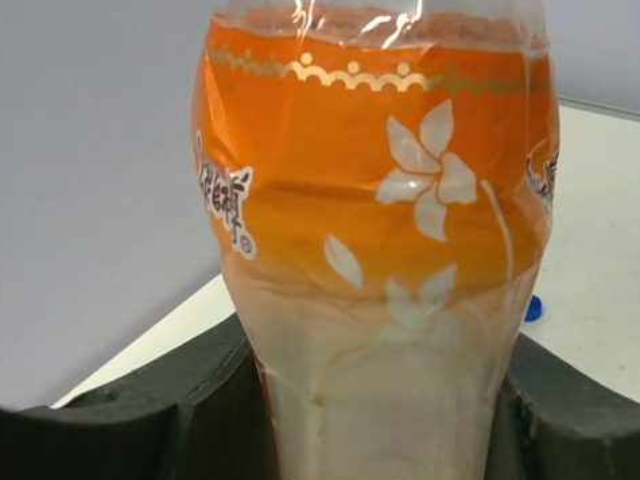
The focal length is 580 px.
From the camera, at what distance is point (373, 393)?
7.8 cm

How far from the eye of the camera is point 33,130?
0.65 meters

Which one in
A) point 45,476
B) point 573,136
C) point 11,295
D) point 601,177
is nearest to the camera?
point 45,476

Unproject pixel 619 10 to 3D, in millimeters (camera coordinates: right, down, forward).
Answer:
(446, -344, 807)

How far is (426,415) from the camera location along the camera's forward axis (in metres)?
0.08

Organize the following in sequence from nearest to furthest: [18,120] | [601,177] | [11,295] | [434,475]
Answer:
1. [434,475]
2. [18,120]
3. [11,295]
4. [601,177]

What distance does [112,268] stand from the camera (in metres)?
0.76

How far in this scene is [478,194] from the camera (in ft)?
0.21

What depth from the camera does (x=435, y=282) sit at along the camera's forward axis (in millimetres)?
66

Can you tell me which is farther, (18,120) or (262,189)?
(18,120)

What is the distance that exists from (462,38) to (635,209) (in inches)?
28.94

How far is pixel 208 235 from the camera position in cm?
83.3

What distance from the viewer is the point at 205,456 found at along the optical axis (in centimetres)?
7.8

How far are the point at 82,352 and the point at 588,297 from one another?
0.62 metres

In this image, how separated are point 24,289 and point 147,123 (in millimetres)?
231

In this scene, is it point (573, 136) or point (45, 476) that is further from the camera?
point (573, 136)

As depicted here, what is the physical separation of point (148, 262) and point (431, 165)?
76.3 cm

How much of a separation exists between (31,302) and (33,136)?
0.629ft

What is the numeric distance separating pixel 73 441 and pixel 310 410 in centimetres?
3.8

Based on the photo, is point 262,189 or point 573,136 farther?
point 573,136

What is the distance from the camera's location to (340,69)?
63 millimetres

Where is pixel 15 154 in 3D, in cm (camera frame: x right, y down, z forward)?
(-31.0, -8.9, 64.3)

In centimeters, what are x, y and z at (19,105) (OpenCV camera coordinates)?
(-30.1, -13.7, 62.9)
